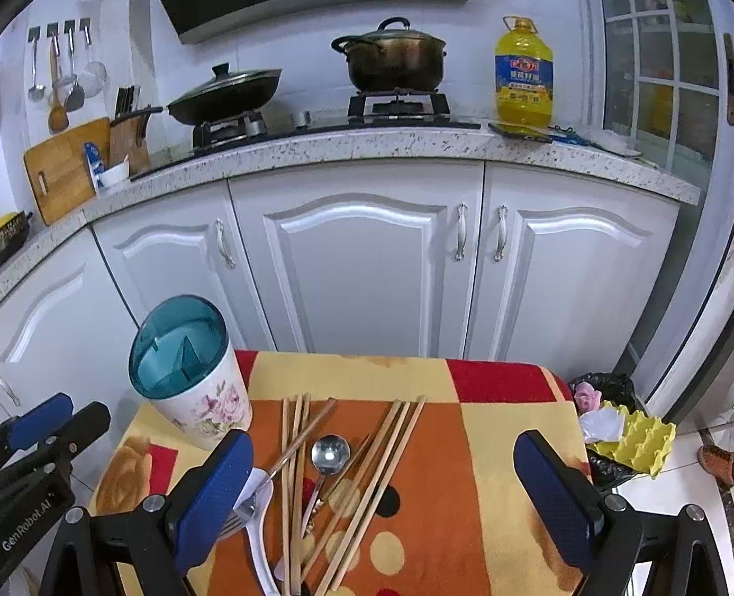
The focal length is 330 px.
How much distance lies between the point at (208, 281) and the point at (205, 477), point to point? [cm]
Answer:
roughly 67.7 centimetres
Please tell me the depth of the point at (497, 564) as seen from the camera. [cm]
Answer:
19.3 centimetres.
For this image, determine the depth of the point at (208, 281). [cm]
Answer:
The depth is 67.0 centimetres.
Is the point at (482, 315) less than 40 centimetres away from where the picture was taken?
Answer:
No.
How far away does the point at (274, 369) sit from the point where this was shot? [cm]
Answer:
Looks like 42.0 centimetres.
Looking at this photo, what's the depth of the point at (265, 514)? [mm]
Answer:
Roughly 255 millimetres from the viewpoint.
